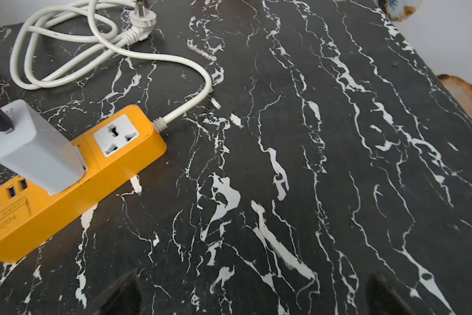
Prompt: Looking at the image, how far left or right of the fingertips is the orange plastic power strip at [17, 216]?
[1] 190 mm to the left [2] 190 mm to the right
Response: 1

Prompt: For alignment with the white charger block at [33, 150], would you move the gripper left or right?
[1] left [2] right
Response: 1

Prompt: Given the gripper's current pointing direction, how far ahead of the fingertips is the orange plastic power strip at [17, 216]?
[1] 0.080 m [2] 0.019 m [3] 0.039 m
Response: 1

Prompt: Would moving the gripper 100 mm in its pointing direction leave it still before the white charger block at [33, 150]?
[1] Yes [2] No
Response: 2

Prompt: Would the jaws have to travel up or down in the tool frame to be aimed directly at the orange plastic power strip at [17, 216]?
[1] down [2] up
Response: 1

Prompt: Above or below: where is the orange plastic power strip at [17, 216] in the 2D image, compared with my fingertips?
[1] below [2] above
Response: 2

